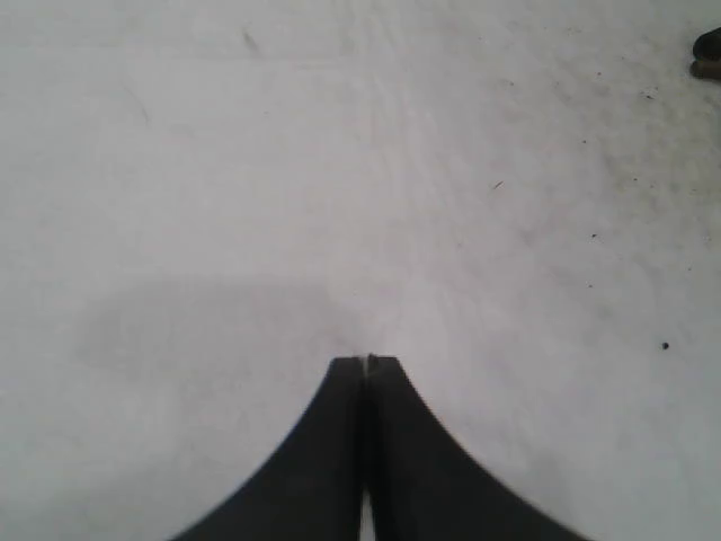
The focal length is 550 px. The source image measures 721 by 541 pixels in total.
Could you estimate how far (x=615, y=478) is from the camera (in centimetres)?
18.8

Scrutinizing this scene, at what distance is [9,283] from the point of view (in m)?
0.17

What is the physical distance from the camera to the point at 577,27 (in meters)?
0.32

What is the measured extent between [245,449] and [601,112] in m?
0.23

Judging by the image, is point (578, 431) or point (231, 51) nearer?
point (578, 431)

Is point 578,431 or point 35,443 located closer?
point 35,443

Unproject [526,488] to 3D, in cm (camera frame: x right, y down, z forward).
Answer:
(5.3, 7.7, 18.0)

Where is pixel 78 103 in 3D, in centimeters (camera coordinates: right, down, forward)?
(-10.7, -5.4, 21.2)

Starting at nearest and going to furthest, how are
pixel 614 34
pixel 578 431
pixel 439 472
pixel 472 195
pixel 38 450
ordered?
pixel 439 472 < pixel 38 450 < pixel 578 431 < pixel 472 195 < pixel 614 34

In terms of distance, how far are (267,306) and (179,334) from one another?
0.096ft

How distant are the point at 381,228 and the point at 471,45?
0.420 ft

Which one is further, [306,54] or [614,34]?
[614,34]

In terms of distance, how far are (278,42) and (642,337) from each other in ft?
0.65

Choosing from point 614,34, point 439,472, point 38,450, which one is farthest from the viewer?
point 614,34

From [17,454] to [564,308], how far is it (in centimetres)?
18.7

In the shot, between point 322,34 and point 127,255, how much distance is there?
0.468 feet

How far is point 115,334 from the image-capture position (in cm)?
17.2

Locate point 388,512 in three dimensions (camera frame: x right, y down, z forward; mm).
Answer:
(4, 41, 86)

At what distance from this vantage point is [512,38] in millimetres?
297

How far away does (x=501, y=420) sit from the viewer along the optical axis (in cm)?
18.9

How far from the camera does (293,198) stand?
0.700ft

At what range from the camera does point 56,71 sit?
0.22 m

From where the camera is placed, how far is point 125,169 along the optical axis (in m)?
0.20
